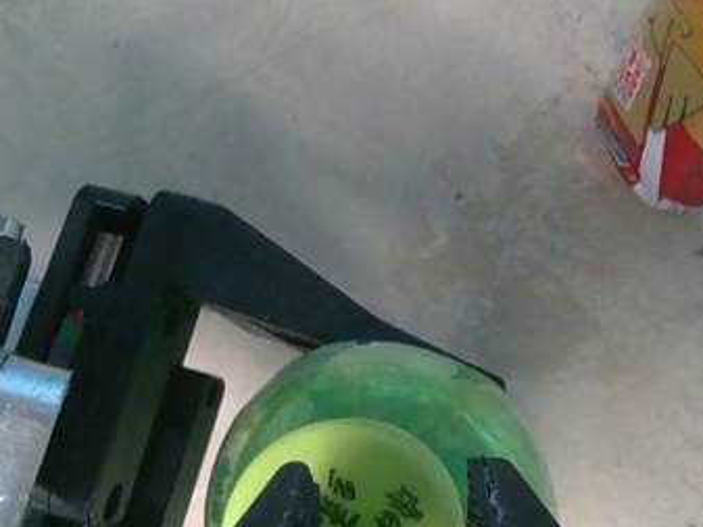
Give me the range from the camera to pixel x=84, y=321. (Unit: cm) around 17.2 centimetres
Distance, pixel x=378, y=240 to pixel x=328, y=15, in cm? around 11.0 centimetres
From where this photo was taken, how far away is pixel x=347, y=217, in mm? around 346 millimetres
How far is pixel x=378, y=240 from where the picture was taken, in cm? around 34.2 centimetres
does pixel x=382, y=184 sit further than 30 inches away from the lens no
